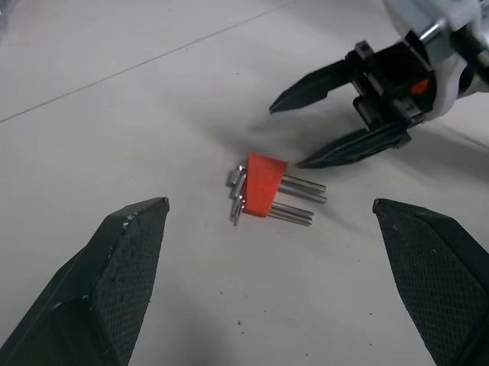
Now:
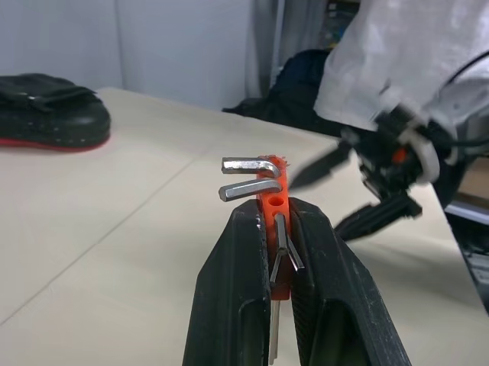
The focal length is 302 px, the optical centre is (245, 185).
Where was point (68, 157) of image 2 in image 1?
out of view
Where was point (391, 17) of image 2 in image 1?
out of view
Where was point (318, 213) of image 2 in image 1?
on the gripper
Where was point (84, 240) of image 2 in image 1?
[171, 43]
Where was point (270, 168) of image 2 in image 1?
moved
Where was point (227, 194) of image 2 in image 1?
moved
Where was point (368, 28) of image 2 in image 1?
out of view
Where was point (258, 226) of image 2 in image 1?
on the gripper
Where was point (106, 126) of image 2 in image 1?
out of view
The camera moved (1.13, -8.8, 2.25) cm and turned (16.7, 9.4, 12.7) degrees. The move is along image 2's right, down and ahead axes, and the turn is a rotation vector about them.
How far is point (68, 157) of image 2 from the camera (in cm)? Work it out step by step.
In image 1: out of view, so can't triangulate
Estimated depth ≈ 45.0 cm
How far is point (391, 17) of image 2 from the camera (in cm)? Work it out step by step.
In image 1: out of view, so can't triangulate
Estimated depth ≈ 56.3 cm
